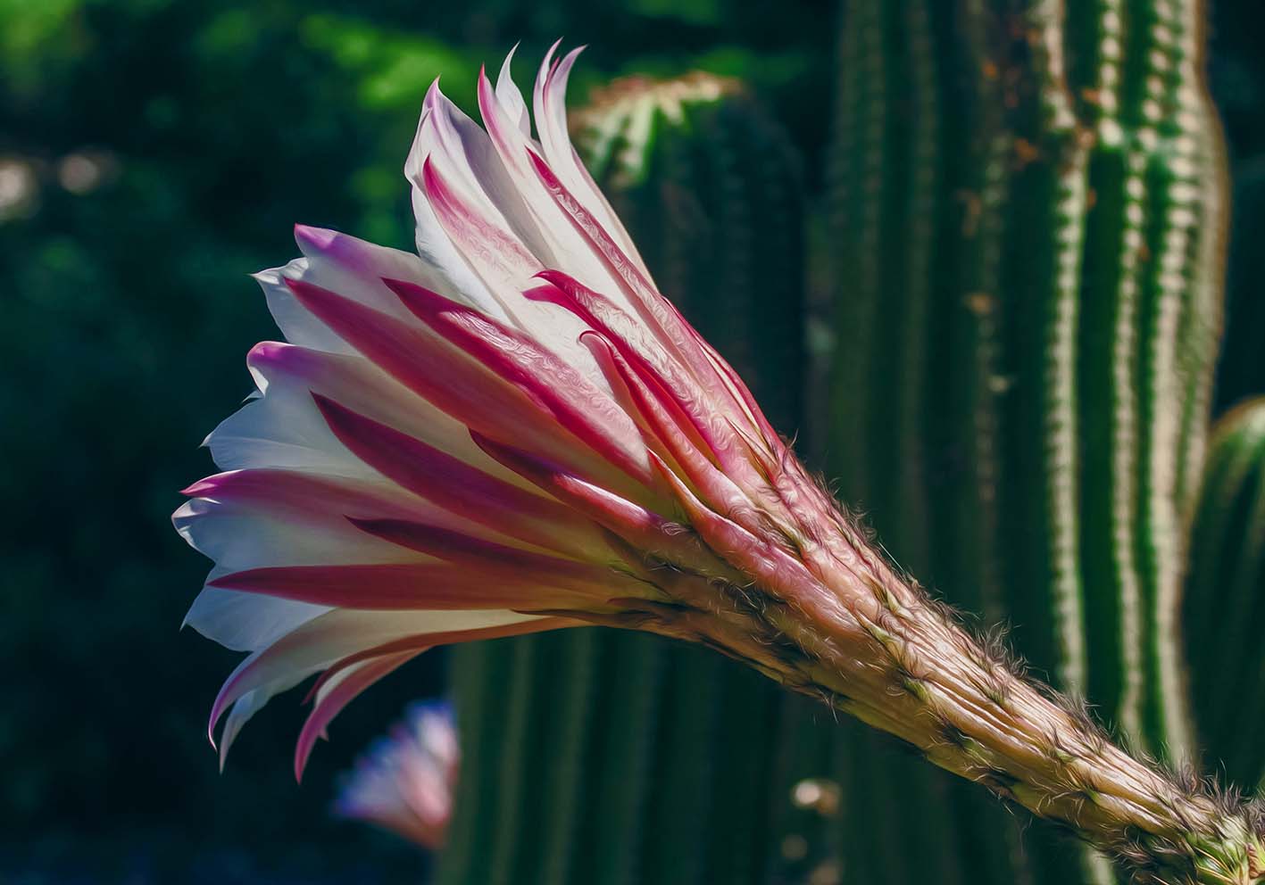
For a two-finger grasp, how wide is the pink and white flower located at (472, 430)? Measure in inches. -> 4.1 inches
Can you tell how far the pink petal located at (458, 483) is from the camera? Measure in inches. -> 12.5 inches
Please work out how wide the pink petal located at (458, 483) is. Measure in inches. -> 0.3 inches
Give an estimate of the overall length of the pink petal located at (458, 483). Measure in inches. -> 2.1 inches
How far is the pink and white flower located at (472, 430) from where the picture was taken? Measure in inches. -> 12.5 inches
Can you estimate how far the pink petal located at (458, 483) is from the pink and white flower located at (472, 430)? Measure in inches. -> 0.4 inches
